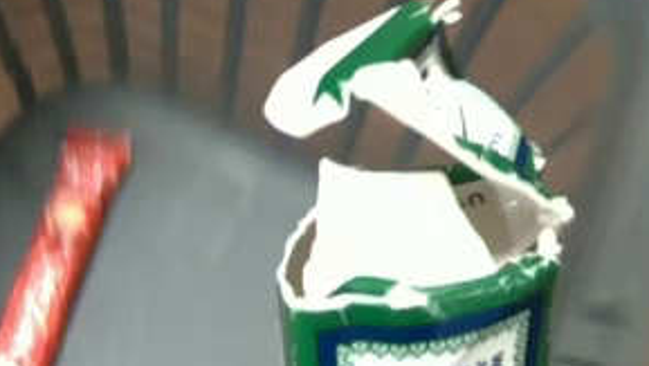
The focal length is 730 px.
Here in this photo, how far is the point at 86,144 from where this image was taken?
407 millimetres

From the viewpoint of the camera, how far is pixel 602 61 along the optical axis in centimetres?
23.0

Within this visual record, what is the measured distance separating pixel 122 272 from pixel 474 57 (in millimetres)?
211

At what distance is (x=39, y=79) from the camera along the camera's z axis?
1.353 feet

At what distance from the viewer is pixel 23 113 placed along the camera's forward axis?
412 millimetres

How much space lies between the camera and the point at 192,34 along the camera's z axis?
14.77 inches

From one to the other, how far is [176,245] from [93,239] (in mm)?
40

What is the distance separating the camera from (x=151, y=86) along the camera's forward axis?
0.42 meters

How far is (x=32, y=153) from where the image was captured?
0.41 meters

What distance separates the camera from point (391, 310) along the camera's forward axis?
62mm

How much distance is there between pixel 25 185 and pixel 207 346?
0.13 metres

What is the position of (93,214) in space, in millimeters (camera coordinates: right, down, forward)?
(-116, 16, 392)

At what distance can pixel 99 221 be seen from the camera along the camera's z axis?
0.39 m

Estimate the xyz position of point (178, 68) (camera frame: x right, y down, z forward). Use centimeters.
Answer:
(-7.5, -6.1, 40.1)

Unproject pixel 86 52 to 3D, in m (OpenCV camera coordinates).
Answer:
(-0.125, -0.070, 0.412)
